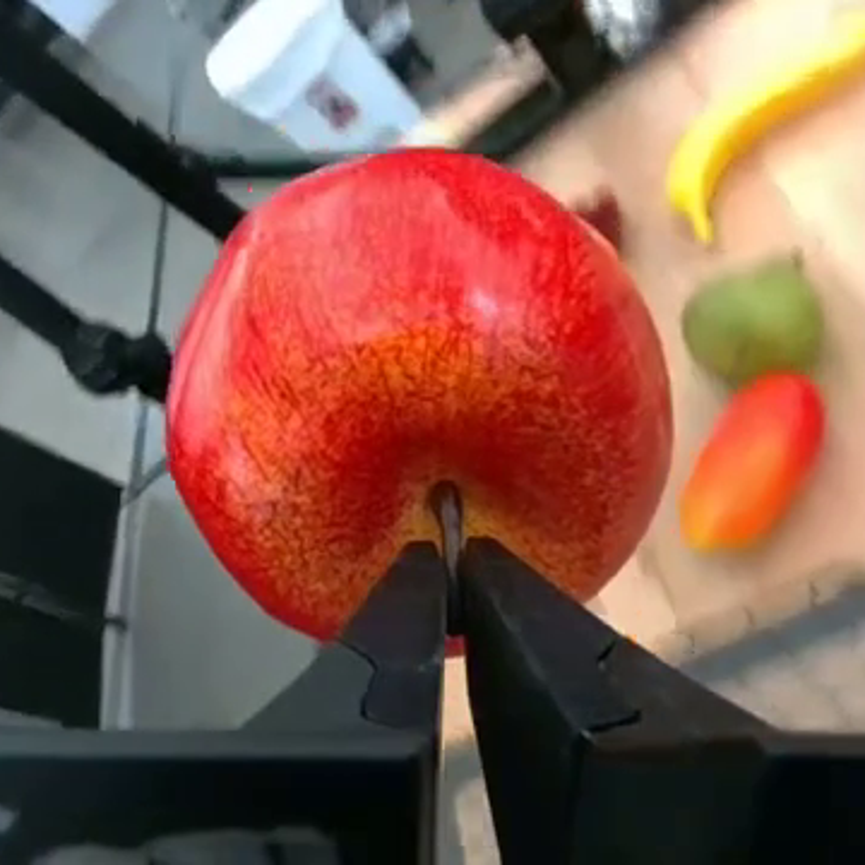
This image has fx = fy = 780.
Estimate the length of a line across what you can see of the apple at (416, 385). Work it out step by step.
True size: about 8.0 cm
Edge pixels: (167, 425), (659, 348)
Size in the image = sqrt((659 - 167)^2 + (425 - 348)^2) = 498 px
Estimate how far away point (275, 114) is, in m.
2.357
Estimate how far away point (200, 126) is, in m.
3.778
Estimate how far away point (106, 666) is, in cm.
238.0
